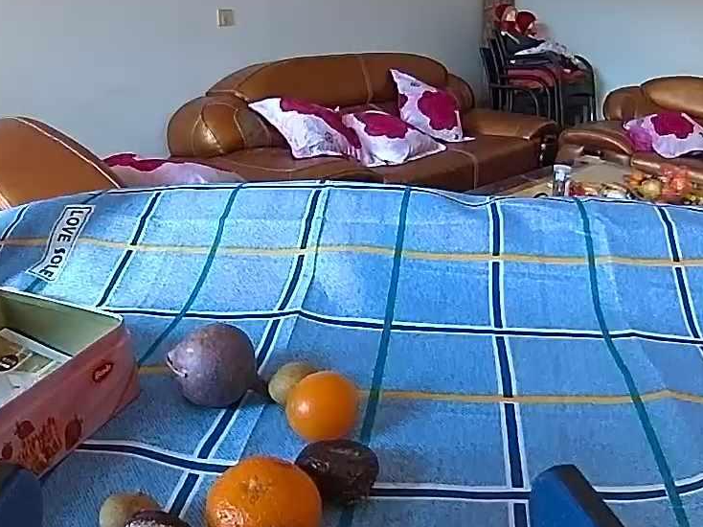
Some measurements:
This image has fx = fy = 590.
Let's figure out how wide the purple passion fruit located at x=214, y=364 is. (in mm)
Width-wise, the purple passion fruit located at x=214, y=364 comes in at 45 mm.
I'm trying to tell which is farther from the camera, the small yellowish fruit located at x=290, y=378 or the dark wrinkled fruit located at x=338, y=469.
For the small yellowish fruit located at x=290, y=378 versus the dark wrinkled fruit located at x=338, y=469, the deeper object is the small yellowish fruit.
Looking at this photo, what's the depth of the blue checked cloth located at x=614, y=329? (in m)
From the viewpoint of this photo, the blue checked cloth located at x=614, y=329 is 0.367 m away.
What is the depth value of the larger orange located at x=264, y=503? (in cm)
The camera sees the larger orange located at x=264, y=503 at a depth of 21.6 cm.
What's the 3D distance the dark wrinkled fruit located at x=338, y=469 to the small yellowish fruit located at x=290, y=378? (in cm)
In the real scene, the dark wrinkled fruit located at x=338, y=469 and the small yellowish fruit located at x=290, y=378 are separated by 8.1 cm, point to point.
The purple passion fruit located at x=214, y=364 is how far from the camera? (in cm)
The purple passion fruit located at x=214, y=364 lies at roughly 31.1 cm from the camera.
